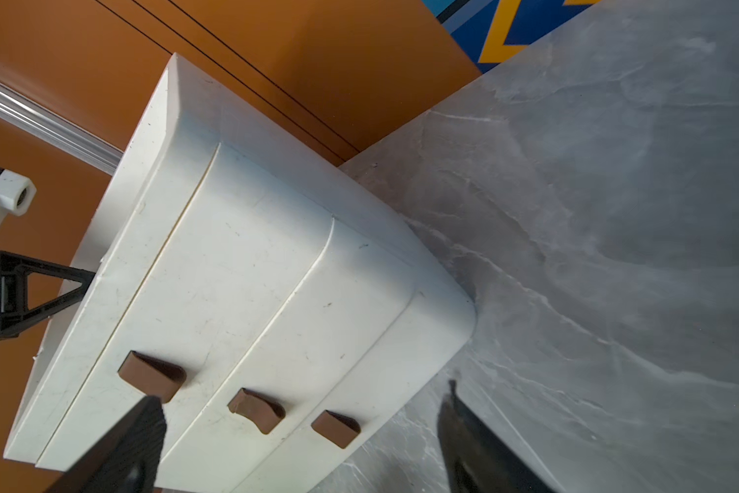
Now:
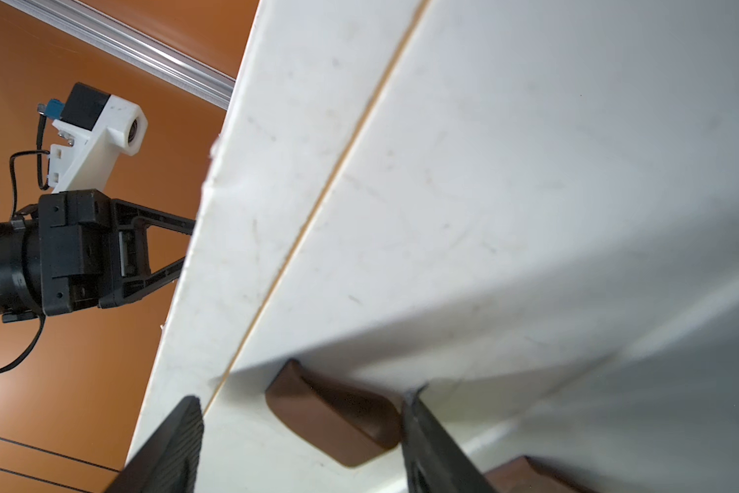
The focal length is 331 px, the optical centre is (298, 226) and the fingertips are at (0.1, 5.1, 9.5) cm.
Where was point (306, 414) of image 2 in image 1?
[140, 375]
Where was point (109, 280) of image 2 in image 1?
out of view
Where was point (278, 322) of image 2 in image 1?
[125, 332]
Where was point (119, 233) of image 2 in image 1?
[2, 278]
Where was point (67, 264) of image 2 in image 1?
out of view
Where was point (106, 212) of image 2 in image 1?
out of view
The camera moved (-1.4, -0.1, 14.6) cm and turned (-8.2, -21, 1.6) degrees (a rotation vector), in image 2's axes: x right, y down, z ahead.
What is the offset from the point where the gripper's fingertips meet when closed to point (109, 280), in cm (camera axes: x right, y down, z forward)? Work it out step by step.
In image 1: out of view, so can't triangulate
Estimated depth ≈ 21.5 cm
Right of the camera ≈ -12.2 cm
Down from the camera ≈ 3.3 cm
From the fingertips = (right, down, depth) - fingertips = (-12.2, 3.3, 21.5) - (0.1, 5.1, 9.5) = (-12.3, -1.8, 12.0) cm
Would the fingertips close on that exact spot? no
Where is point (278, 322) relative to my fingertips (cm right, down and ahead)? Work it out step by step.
In image 1: (125, 332)
Lens distortion: small, but non-square pixels can throw off triangulation
Estimated depth ≈ 8.8 cm
Right of the camera ≈ -0.5 cm
Down from the camera ≈ 2.4 cm
From the fingertips = (right, down, depth) - fingertips = (-0.5, 2.4, 8.8) - (0.1, 5.1, 9.5) = (-0.6, -2.7, -0.7) cm
Would the fingertips close on that exact spot? no
